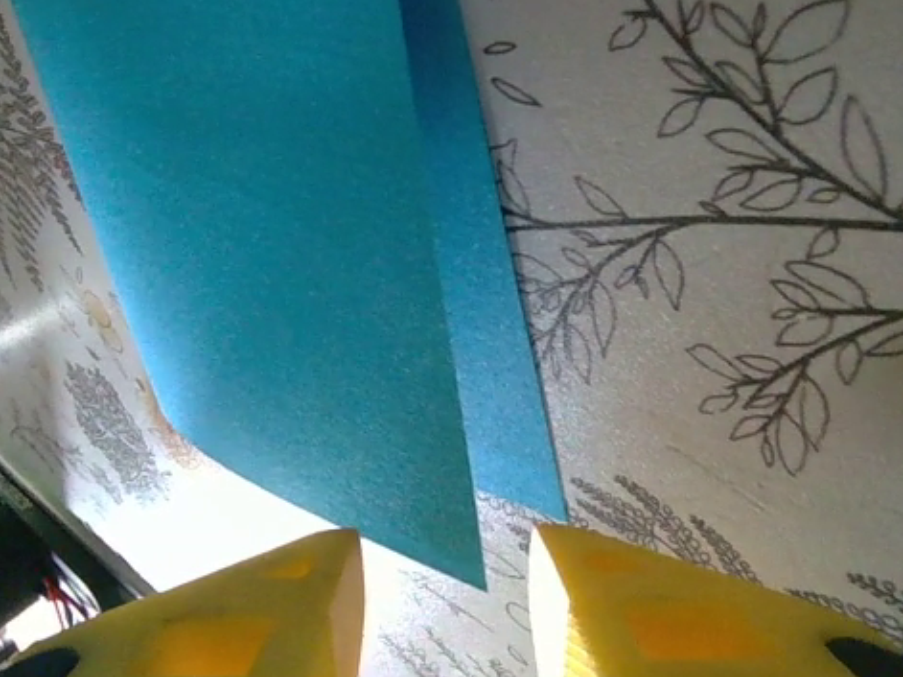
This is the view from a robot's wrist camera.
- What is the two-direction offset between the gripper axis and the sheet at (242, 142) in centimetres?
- Left by 3 centimetres, up by 4 centimetres
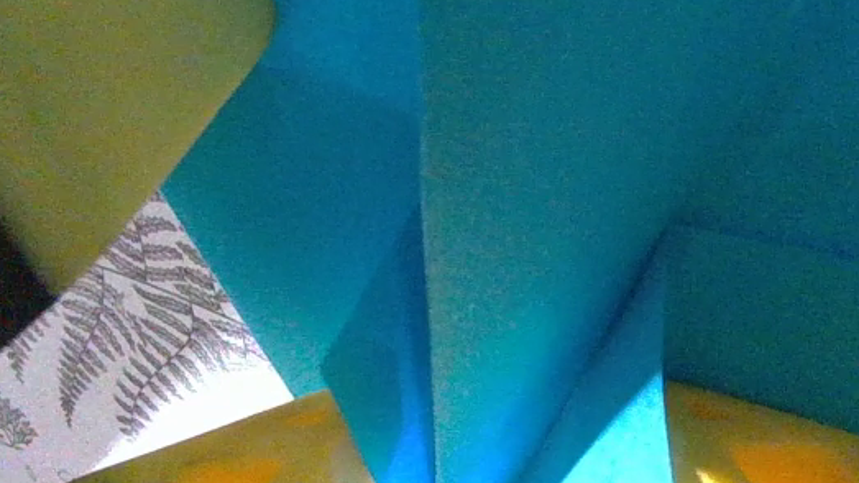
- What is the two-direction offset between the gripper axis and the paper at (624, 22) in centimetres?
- Right by 1 centimetre, up by 6 centimetres
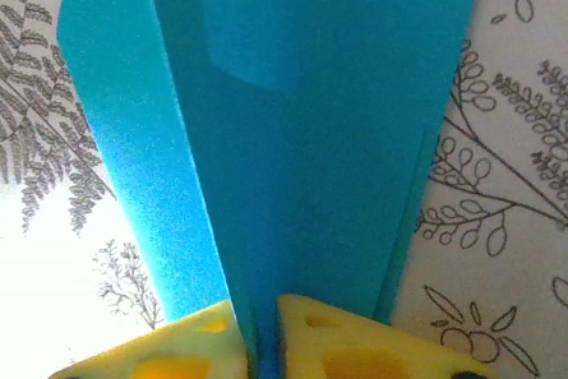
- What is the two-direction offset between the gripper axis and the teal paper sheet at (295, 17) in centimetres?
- Right by 1 centimetre, up by 5 centimetres
